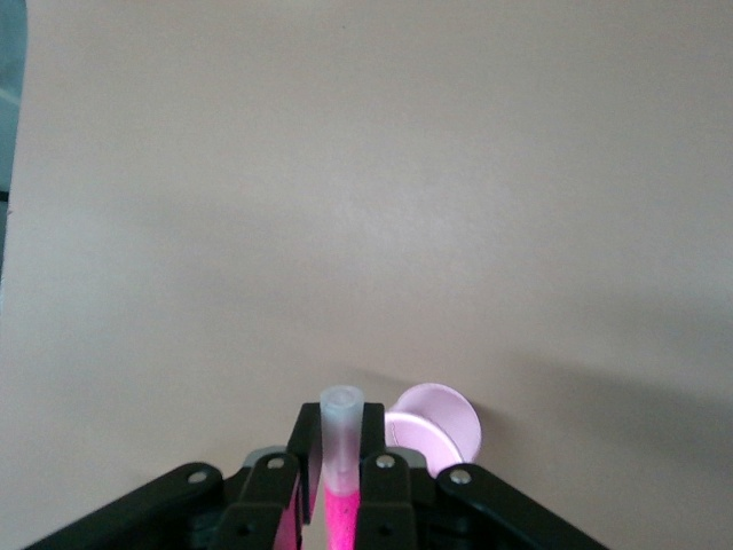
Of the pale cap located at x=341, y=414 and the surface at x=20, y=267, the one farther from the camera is the surface at x=20, y=267.
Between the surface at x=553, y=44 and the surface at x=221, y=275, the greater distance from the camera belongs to the surface at x=221, y=275.
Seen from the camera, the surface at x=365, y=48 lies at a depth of 423 mm.
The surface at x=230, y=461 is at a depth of 498 mm.
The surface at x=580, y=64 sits 356 mm from the camera.
